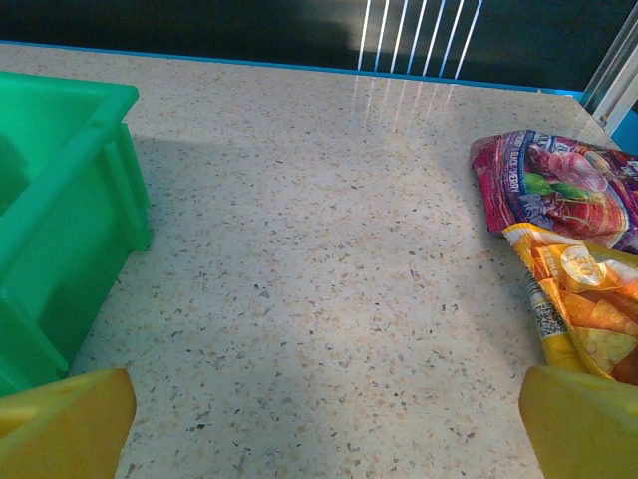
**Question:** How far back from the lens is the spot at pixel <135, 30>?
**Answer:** Along the camera's viewing axis, the spot at pixel <135, 30> is 0.406 meters out.

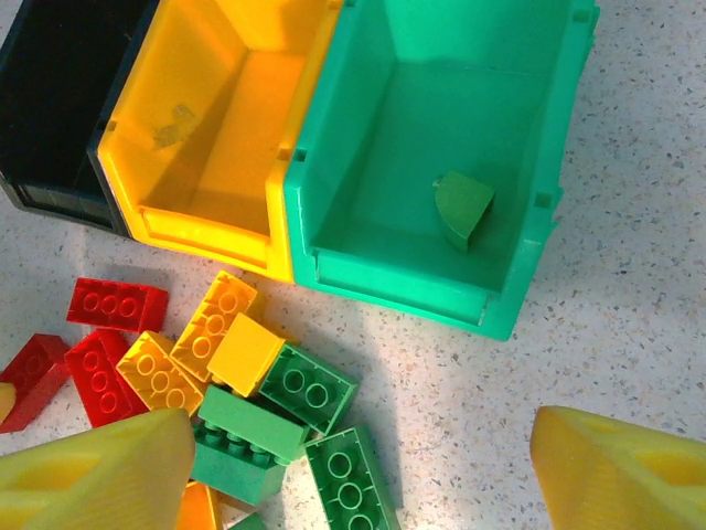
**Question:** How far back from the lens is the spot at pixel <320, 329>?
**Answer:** Along the camera's viewing axis, the spot at pixel <320, 329> is 0.272 meters out.

